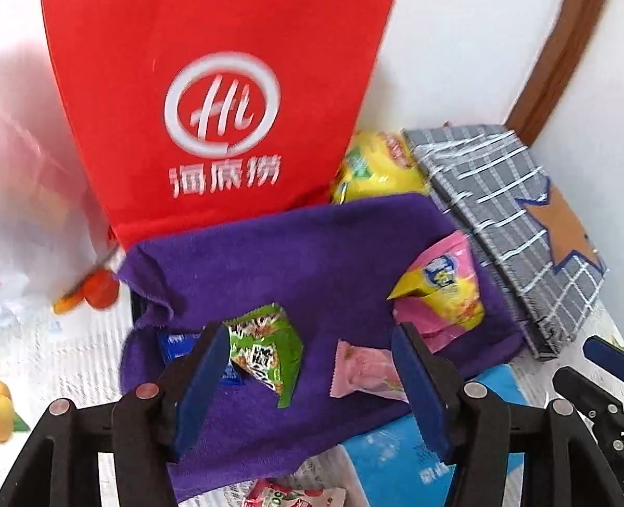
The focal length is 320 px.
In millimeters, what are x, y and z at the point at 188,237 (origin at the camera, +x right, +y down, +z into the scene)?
(-112, -14, 275)

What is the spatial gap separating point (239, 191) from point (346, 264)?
12.7 cm

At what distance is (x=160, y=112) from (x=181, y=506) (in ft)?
0.940

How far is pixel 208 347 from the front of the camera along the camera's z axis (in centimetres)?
9.5

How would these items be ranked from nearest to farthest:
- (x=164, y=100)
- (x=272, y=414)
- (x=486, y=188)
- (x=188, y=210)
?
(x=164, y=100) → (x=272, y=414) → (x=188, y=210) → (x=486, y=188)

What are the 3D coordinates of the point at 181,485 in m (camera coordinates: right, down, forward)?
(-0.085, 0.152, 0.155)

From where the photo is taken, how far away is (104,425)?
62mm

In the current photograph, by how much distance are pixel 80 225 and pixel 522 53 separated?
0.677 metres

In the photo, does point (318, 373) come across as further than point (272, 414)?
Yes

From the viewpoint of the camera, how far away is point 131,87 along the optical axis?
160mm

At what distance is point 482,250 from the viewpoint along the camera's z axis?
323mm

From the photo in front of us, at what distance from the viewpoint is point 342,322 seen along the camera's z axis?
28.2 cm

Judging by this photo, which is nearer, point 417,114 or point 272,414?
point 272,414

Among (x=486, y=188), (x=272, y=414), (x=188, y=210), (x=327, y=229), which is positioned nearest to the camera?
(x=272, y=414)

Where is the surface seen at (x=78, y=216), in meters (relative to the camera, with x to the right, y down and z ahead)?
(-0.215, -0.032, 0.236)

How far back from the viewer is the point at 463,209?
32.3cm

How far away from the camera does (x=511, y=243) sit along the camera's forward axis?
34.1 centimetres

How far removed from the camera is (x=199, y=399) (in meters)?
0.080

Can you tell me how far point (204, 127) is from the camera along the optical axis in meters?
0.210

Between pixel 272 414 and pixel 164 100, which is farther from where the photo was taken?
pixel 272 414

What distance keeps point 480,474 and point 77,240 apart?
0.318m

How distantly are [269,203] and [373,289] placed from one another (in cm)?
12.9

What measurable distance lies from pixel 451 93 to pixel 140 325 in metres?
0.500
